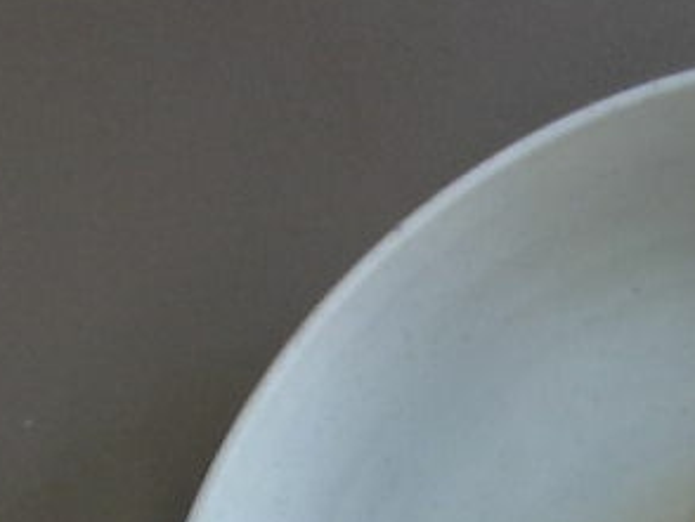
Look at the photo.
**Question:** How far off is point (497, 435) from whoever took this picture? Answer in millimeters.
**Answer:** 162 mm

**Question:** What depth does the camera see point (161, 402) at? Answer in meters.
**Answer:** 0.168 m

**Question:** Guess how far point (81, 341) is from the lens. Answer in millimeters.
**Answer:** 169 mm

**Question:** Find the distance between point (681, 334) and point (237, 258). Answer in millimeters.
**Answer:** 69 mm

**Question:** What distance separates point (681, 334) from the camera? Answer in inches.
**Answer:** 6.5 in

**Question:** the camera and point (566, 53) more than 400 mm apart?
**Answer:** No

